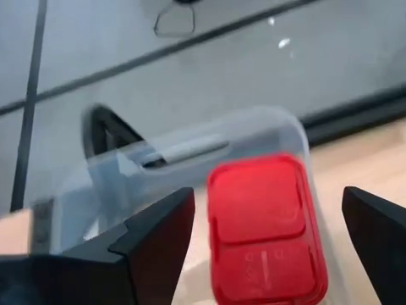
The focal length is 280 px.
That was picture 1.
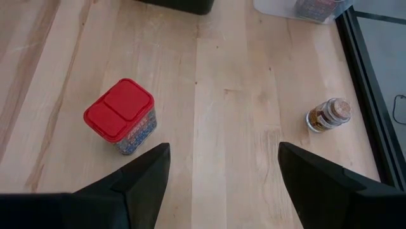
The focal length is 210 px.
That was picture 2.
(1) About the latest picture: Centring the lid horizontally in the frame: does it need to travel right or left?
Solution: right
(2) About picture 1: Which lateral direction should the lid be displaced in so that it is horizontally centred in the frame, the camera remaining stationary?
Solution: left
